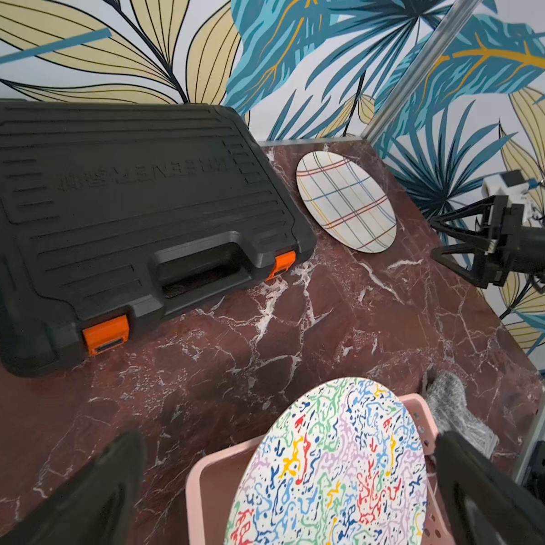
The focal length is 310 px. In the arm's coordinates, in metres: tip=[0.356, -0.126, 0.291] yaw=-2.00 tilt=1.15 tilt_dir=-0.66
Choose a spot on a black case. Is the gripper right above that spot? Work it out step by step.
Black case: pixel (129, 210)
Where the gripper would land: (159, 485)
Error right in the picture ≈ -0.095 m
Error up in the picture ≈ 0.230 m
Picture right, in the arm's axes = (cos(yaw), sin(yaw)) = (cos(-2.00), sin(-2.00)) = (-0.416, -0.909)
Picture up, in the arm's axes = (-sin(yaw), cos(yaw)) = (0.909, -0.416)
Move = error right * picture right + error up * picture up = -0.095 * (-0.416, -0.909) + 0.230 * (0.909, -0.416) = (0.249, -0.009) m
Goal = tip + move = (0.356, -0.126) + (0.249, -0.009) = (0.605, -0.135) m
Distance to move = sqrt(0.249^2 + (-0.009)^2) = 0.249 m
Lined up (within 0.02 m)? 0.249 >= 0.02, so no
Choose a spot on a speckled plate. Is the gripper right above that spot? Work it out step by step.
Speckled plate: pixel (331, 485)
Where the gripper would land: (159, 485)
Error right in the picture ≈ 0.158 m
Error up in the picture ≈ 0.001 m
Picture right, in the arm's axes = (cos(yaw), sin(yaw)) = (cos(-2.00), sin(-2.00)) = (-0.416, -0.909)
Picture up, in the arm's axes = (-sin(yaw), cos(yaw)) = (0.909, -0.416)
Move = error right * picture right + error up * picture up = 0.158 * (-0.416, -0.909) + 0.001 * (0.909, -0.416) = (-0.065, -0.144) m
Goal = tip + move = (0.356, -0.126) + (-0.065, -0.144) = (0.291, -0.270) m
Distance to move = sqrt((-0.065)^2 + (-0.144)^2) = 0.158 m
Lined up (within 0.02 m)? 0.158 >= 0.02, so no
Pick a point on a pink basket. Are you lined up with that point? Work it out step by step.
Pink basket: pixel (213, 485)
Where the gripper would land: (159, 485)
Error right in the picture ≈ 0.052 m
Error up in the picture ≈ 0.001 m
Picture right, in the arm's axes = (cos(yaw), sin(yaw)) = (cos(-2.00), sin(-2.00)) = (-0.416, -0.909)
Picture up, in the arm's axes = (-sin(yaw), cos(yaw)) = (0.909, -0.416)
Move = error right * picture right + error up * picture up = 0.052 * (-0.416, -0.909) + 0.001 * (0.909, -0.416) = (-0.021, -0.048) m
Goal = tip + move = (0.356, -0.126) + (-0.021, -0.048) = (0.335, -0.174) m
Distance to move = sqrt((-0.021)^2 + (-0.048)^2) = 0.052 m
Lined up (within 0.02 m)? 0.052 >= 0.02, so no
